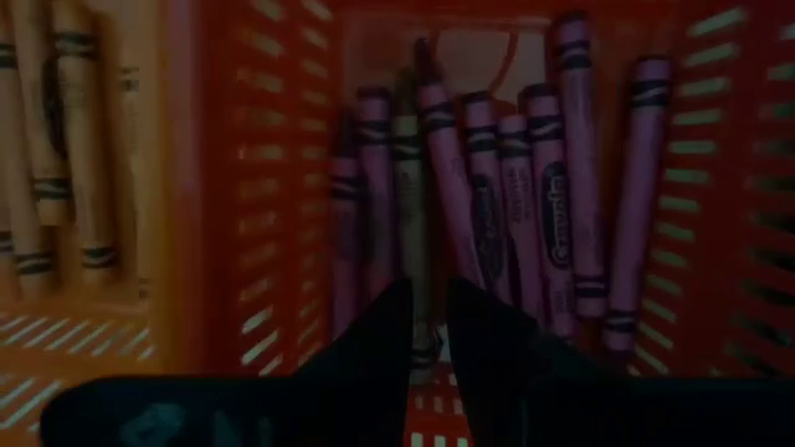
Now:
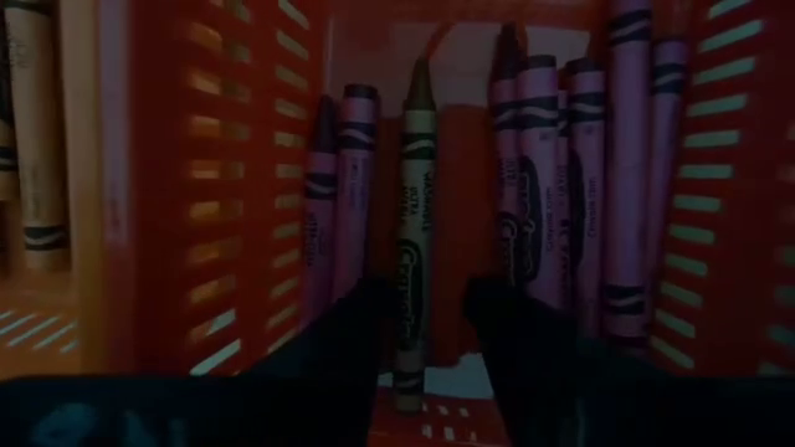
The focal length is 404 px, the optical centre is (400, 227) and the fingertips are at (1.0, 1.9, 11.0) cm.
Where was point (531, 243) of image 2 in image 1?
[495, 246]
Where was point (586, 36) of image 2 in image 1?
[543, 61]
